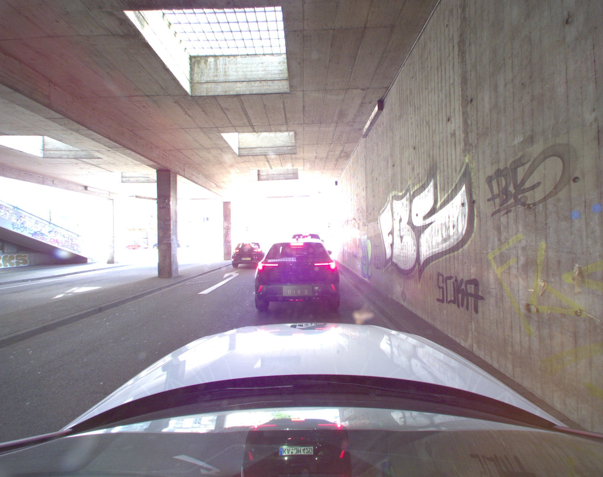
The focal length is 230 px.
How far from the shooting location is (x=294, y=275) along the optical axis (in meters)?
4.54

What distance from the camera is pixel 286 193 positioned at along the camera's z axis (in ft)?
55.0

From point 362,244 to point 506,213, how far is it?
18.9ft

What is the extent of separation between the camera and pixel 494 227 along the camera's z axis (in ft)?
7.99

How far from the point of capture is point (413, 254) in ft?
13.9

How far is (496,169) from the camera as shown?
2404 millimetres

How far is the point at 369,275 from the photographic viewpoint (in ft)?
23.6

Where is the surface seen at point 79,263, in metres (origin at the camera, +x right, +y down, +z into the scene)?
(-15.49, 1.79, 15.47)

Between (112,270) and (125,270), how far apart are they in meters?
1.71

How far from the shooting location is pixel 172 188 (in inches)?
345

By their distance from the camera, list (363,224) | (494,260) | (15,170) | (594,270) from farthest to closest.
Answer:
1. (15,170)
2. (363,224)
3. (494,260)
4. (594,270)

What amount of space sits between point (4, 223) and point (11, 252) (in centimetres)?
296

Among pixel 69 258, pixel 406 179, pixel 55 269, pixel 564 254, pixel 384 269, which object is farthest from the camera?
pixel 69 258

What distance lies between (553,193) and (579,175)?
21 cm

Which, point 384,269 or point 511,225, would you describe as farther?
point 384,269

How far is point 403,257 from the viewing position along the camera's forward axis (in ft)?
15.3

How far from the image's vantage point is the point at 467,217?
2.81 meters

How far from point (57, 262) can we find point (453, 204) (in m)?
22.7

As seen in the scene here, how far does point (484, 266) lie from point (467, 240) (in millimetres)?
378

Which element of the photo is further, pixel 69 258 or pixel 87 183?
pixel 69 258

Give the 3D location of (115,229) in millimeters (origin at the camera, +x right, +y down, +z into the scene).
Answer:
(-13295, -558, 15788)

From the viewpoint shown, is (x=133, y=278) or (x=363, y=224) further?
(x=133, y=278)

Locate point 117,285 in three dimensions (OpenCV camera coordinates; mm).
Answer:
(-5994, 1529, 7191)
